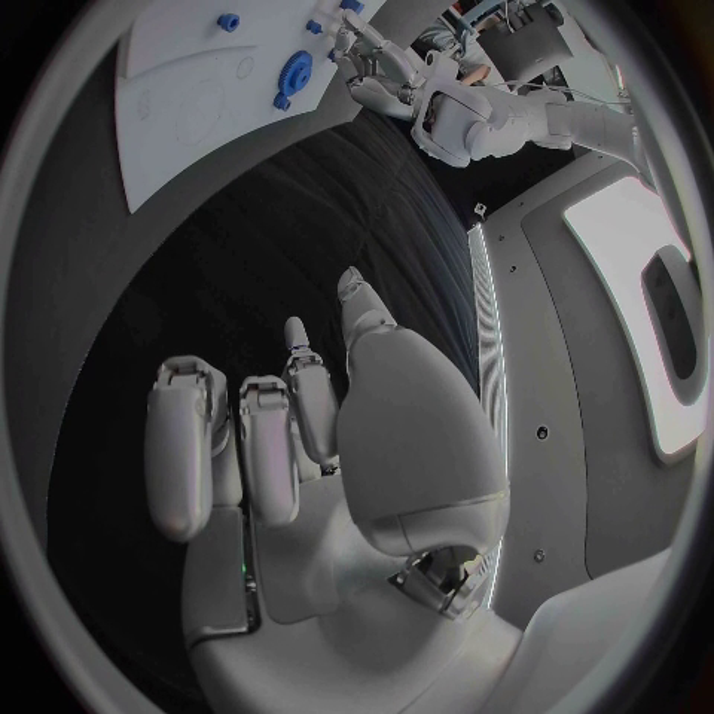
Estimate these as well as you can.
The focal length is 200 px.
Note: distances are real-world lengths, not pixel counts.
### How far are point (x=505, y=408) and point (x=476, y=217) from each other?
approximately 2.67 m

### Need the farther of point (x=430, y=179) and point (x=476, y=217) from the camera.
point (x=476, y=217)

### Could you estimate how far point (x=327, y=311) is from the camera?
approximately 0.64 m

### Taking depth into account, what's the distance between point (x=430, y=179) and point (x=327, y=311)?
approximately 2.53 m

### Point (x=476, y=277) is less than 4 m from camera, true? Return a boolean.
true

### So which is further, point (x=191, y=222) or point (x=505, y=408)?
point (x=505, y=408)

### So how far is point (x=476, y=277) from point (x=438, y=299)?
approximately 1.39 m

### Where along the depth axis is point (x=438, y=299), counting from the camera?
approximately 1.23 m

